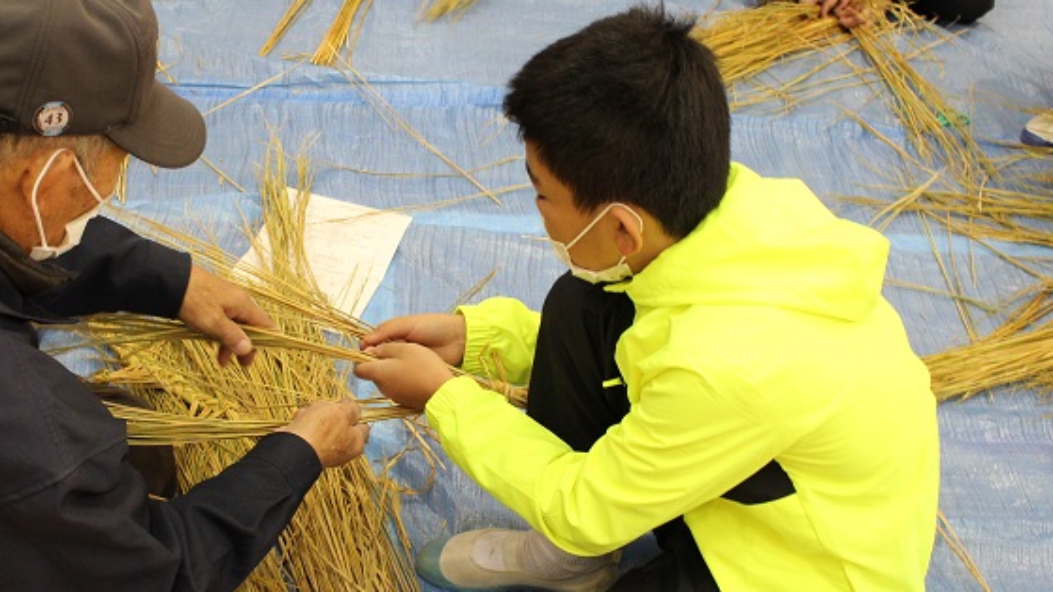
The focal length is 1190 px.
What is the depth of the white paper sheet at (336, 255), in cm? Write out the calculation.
Endpoints: (259, 230), (380, 285)
Real size ≈ 25.0 cm
Size in the image = √((380 - 259)² + (285 - 230)²) = 133 px
Depth = focal length × real size / size in the image = 1190 × 25.0 / 133 = 223.7 cm
